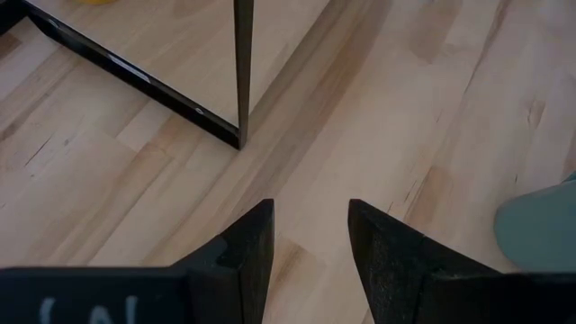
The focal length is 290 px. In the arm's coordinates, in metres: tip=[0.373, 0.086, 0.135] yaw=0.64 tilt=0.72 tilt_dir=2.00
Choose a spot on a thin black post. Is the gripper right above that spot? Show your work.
Thin black post: at (240, 67)
Where the gripper would land: (273, 247)
Gap right in the picture: about -0.032 m
Gap up in the picture: about 0.067 m
Picture right, in the arm's axes = (cos(yaw), sin(yaw)) = (cos(0.64), sin(0.64)) = (0.802, 0.597)
Picture up, in the arm's axes = (-sin(yaw), cos(yaw)) = (-0.597, 0.802)
Move = gap right * picture right + gap up * picture up = -0.032 * (0.802, 0.597) + 0.067 * (-0.597, 0.802) = (-0.066, 0.035) m
Goal = tip + move = (0.373, 0.086) + (-0.066, 0.035) = (0.307, 0.121) m
Length of the move = sqrt((-0.066)^2 + 0.035^2) = 0.075 m
Lined up (within 0.02 m)? 0.075 >= 0.02, so no
